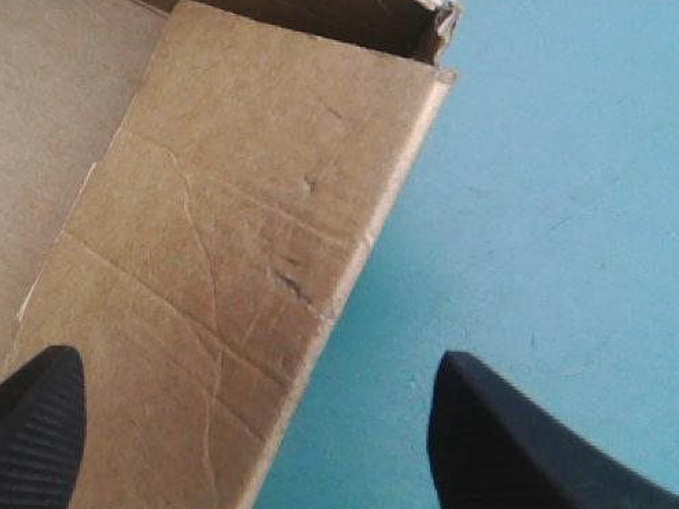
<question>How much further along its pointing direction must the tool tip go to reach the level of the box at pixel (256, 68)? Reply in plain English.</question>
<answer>Moving straight along its axis, the tool tip reaches the level of the box at pixel (256, 68) after 9.5 cm.</answer>
